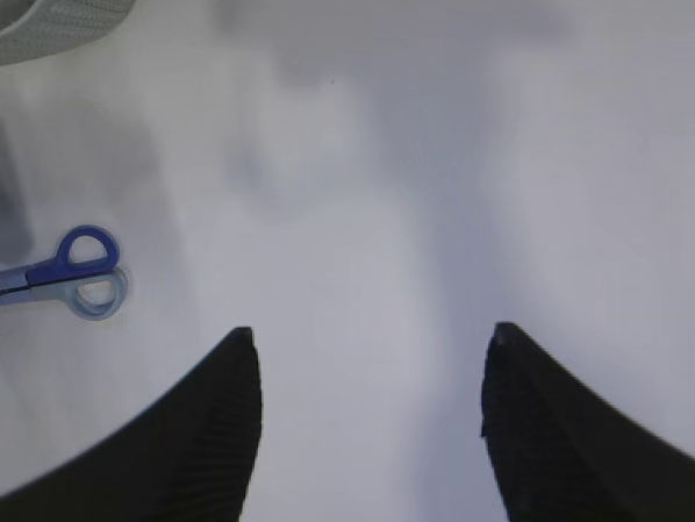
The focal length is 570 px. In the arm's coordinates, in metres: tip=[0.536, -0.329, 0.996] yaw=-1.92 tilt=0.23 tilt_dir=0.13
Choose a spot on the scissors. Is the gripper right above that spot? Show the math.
Scissors: pixel (58, 278)
Going straight down, the gripper lands at: (399, 189)
Gap right in the image ≈ -0.191 m
Gap up in the image ≈ -0.052 m
Image right, in the arm's axes = (cos(yaw), sin(yaw)) = (cos(-1.92), sin(-1.92)) = (-0.342, -0.940)
Image up, in the arm's axes = (-sin(yaw), cos(yaw)) = (0.940, -0.342)
Move = gap right × image right + gap up × image up = -0.191 × (-0.342, -0.940) + (-0.052) × (0.940, -0.342) = (0.016, 0.197) m
New position = tip + move = (0.536, -0.329) + (0.016, 0.197) = (0.552, -0.132) m
Length of the move = √(0.016² + 0.197²) = 0.198 m
Lined up (within 0.02 m)? 0.198 ≥ 0.02, so no
